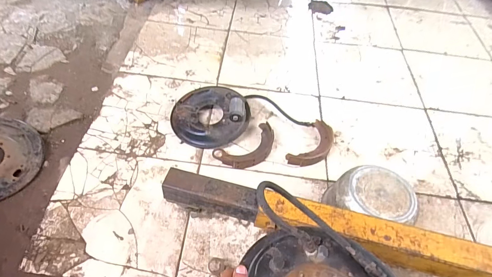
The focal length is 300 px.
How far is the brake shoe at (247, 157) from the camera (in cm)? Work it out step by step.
Opposite edges: (214, 158), (270, 126)
True size across the view: about 21.3 cm
Apparent size = sqrt((270 - 214)^2 + (158 - 126)^2) = 64 px
Distance from the camera = focal length * true size / apparent size = 300 * 21.3 / 64 = 99.8 cm
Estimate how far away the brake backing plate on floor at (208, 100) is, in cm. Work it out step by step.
Opposite edges: (170, 117), (250, 117)
True size across the view: about 28.0 cm
Apparent size = 250 - 170 = 80 px
Distance from the camera = focal length * true size / apparent size = 300 * 28.0 / 80 = 105.0 cm
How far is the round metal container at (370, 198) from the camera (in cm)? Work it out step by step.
Opposite edges: (327, 188), (418, 210)
True size across the view: about 26.4 cm
Apparent size = sqrt((418 - 327)^2 + (210 - 188)^2) = 94 px
Distance from the camera = focal length * true size / apparent size = 300 * 26.4 / 94 = 84.3 cm
